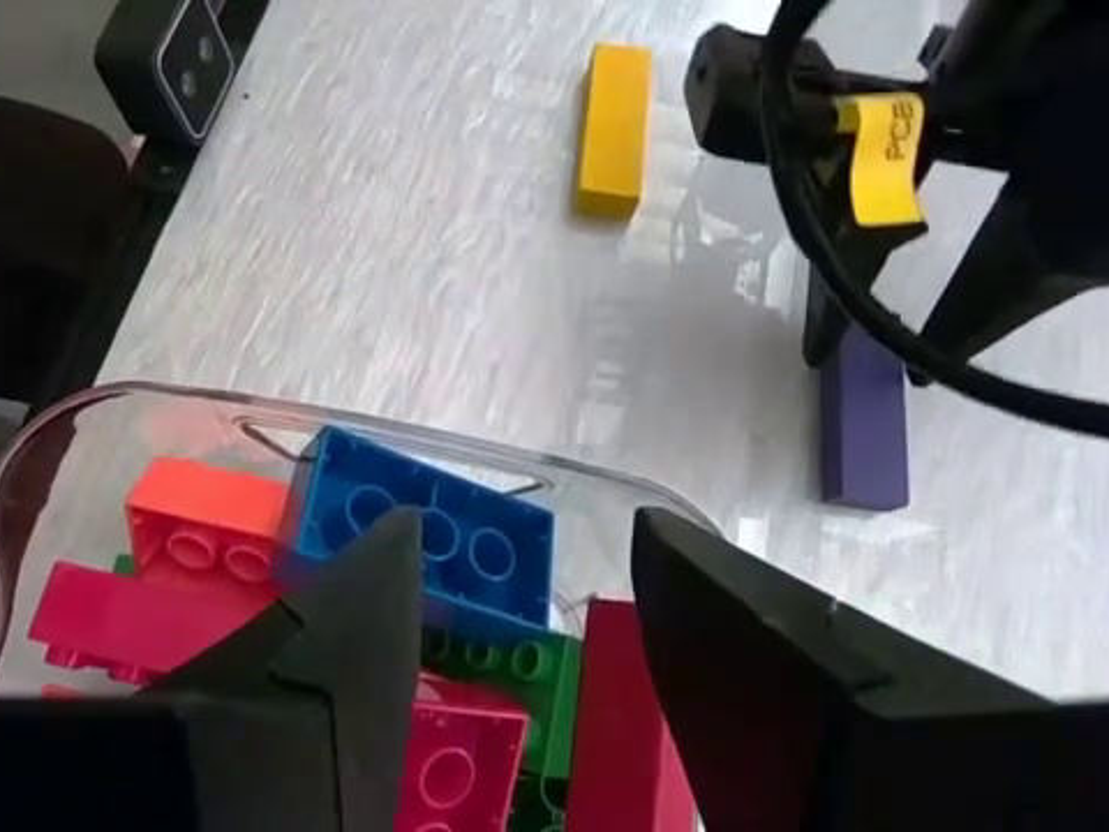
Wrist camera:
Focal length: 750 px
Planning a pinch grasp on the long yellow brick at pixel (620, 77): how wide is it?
Approx. 0.027 meters
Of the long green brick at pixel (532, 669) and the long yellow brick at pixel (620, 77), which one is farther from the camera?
The long yellow brick
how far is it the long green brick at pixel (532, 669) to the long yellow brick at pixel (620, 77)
Approx. 0.255 meters
